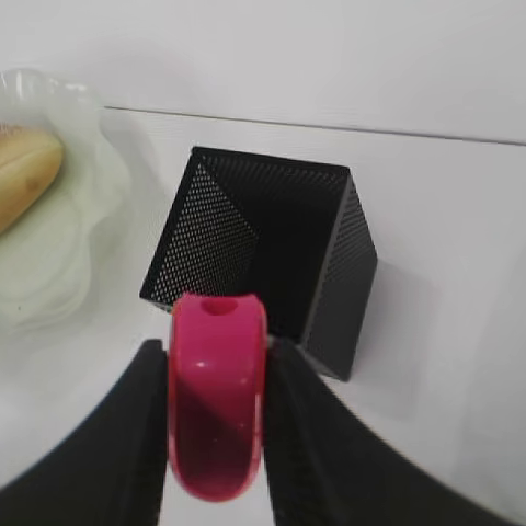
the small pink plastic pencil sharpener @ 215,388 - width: 19 mm
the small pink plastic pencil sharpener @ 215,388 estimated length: 42 mm
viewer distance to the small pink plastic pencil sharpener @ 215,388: 103 mm
